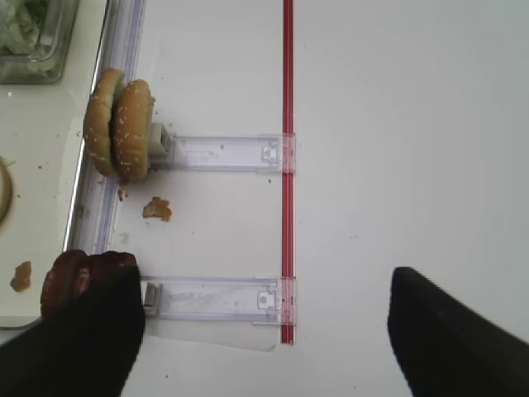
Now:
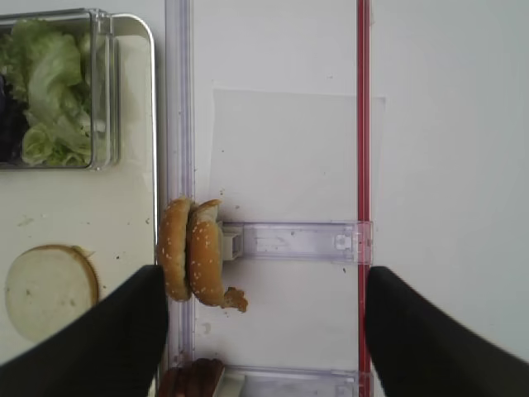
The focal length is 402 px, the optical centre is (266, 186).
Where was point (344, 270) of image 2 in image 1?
[269, 181]
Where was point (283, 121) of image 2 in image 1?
[220, 56]
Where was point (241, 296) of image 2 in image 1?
[166, 206]
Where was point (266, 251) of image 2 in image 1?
[195, 163]
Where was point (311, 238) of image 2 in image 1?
[239, 151]
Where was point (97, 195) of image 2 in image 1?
[31, 110]
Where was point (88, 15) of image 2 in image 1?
out of view
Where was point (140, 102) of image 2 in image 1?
[91, 37]
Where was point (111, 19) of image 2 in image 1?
out of view
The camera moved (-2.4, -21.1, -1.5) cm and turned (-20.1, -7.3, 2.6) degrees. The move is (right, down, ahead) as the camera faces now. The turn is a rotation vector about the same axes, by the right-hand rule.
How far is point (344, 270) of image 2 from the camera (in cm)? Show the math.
In image 1: (269, 181)
Lens distortion: small
Without the rotation = (269, 181) rotated by (20.1, 7.3, -2.6) degrees = (319, 31)
Disparity in y = 31 − 270 = -239 px
Pixels from centre = 31 − 186 = -155 px
Depth = (focal length × move down − pixels from centre × move ahead) / disparity = (402 × (-21.1) − (-155) × (-1.5)) / (-239) = (-8482.2 − 232.5) / (-239) = -8714.7 / (-239) = 36.5 cm
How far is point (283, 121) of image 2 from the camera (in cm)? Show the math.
In image 1: (220, 56)
Lens distortion: small
Without the rotation = (220, 56) rotated by (20.1, 7.3, -2.6) degrees = (257, -125)
Disparity in y = -125 − 121 = -246 px
Pixels from centre = -125 − 186 = -311 px
Depth = (focal length × move down − pixels from centre × move ahead) / disparity = (402 × (-21.1) − (-311) × (-1.5)) / (-246) = (-8482.2 − 466.5) / (-246) = -8948.7 / (-246) = 36.4 cm
